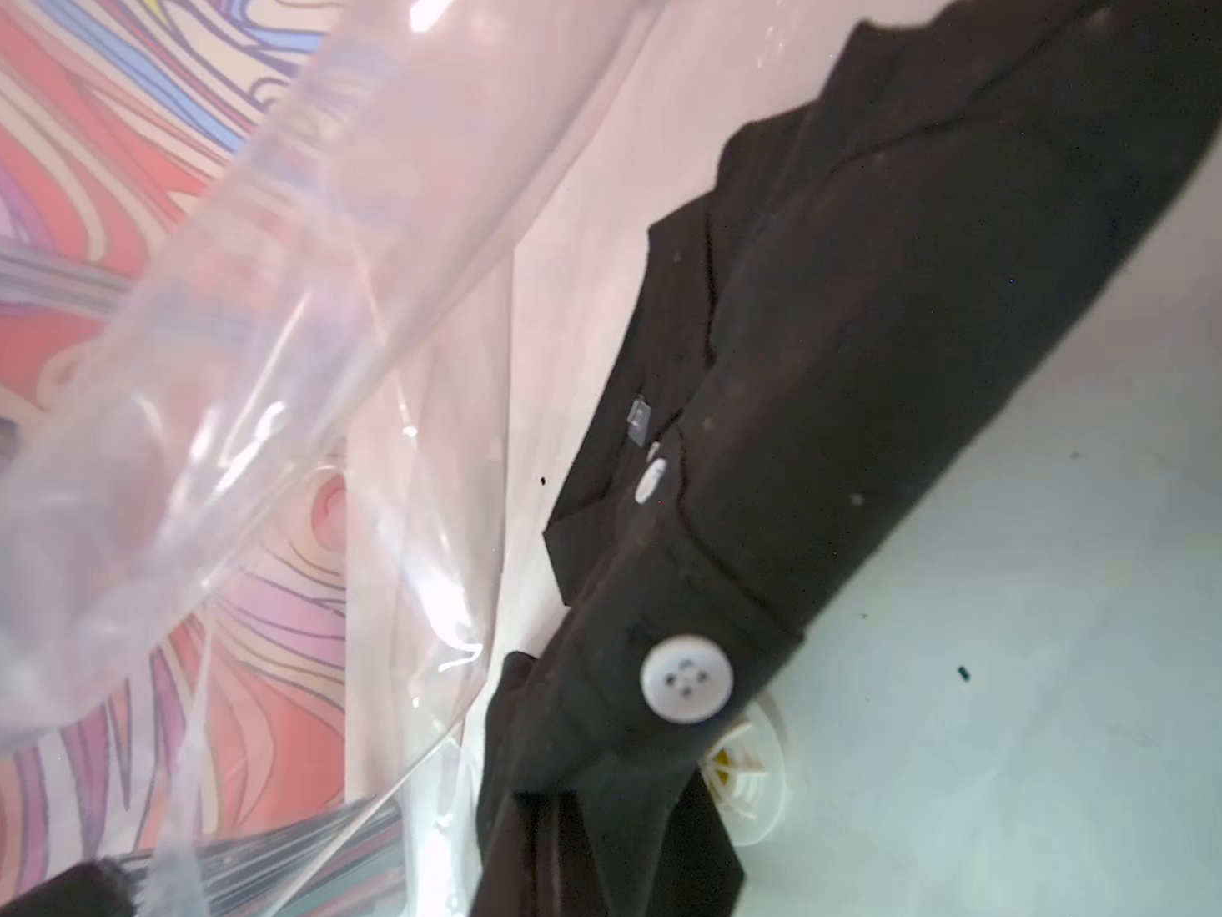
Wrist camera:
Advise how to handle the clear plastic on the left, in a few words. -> Grip gently to avoid tearing it.
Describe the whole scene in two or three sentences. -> A dark garment with pale buttons stretches diagonally across a pale surface dotted with a few dark specks. On the left, clear, shiny plastic lies over a colourful swirling pattern of red, pink, purple and blue. A round, translucent plastic piece with a bit of yellow is partly hidden behind the garment near the bottom.
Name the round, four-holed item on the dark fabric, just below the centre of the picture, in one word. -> Button
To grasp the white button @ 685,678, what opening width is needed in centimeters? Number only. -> 1.2
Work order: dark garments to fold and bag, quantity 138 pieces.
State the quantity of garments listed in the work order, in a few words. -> 138 pieces
